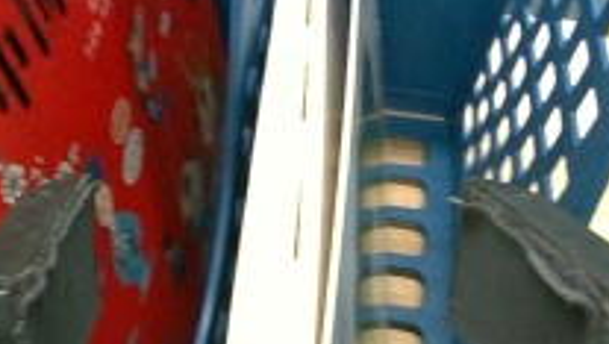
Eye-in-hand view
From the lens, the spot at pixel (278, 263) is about 11.8cm away.
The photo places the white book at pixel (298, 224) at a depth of 12.4cm.
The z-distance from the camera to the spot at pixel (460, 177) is 28.0cm.
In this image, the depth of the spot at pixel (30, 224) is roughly 7.6cm.
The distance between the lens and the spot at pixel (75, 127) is 12.9cm.
